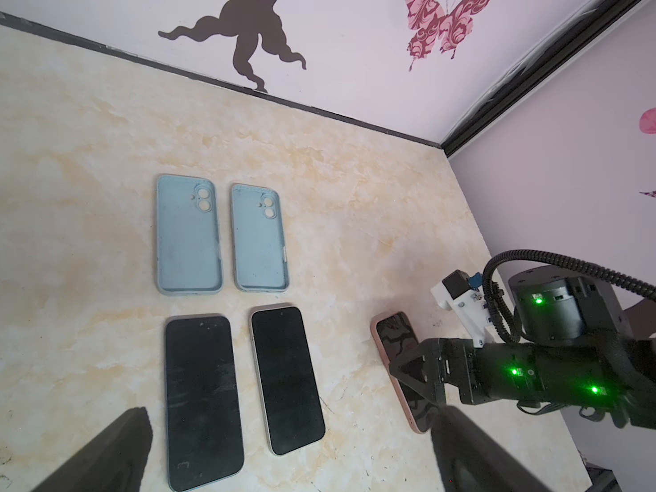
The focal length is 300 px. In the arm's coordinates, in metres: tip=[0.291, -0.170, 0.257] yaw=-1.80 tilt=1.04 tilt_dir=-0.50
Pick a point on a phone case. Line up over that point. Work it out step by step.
Phone case: at (188, 227)
Going straight down, the gripper lands at: (182, 435)
Error right in the image: about -0.026 m (measured parallel to the ground, though from here the point appears right of the landing spot)
Error up in the image: about 0.213 m
Image right, in the arm's axes = (cos(yaw), sin(yaw)) = (cos(-1.80), sin(-1.80)) = (-0.227, -0.974)
Image up, in the arm's axes = (-sin(yaw), cos(yaw)) = (0.974, -0.227)
Move = error right * image right + error up * image up = -0.026 * (-0.227, -0.974) + 0.213 * (0.974, -0.227) = (0.213, -0.023) m
Goal = tip + move = (0.291, -0.170) + (0.213, -0.023) = (0.504, -0.193) m
Length of the move = sqrt(0.213^2 + (-0.023)^2) = 0.214 m
Already lined up (within 0.02 m)? 0.214 >= 0.02, so no
